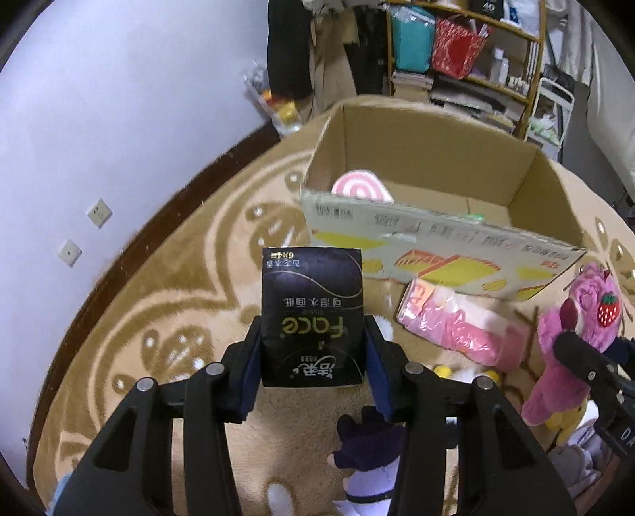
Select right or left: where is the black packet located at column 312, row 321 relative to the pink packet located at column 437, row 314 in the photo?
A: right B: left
B
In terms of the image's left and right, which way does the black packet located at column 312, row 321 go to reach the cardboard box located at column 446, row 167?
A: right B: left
A
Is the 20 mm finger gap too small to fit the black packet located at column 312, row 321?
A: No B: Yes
B
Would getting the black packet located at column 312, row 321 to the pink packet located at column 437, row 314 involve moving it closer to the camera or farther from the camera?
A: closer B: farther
B
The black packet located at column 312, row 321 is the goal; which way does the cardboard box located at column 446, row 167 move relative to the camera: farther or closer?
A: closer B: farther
A
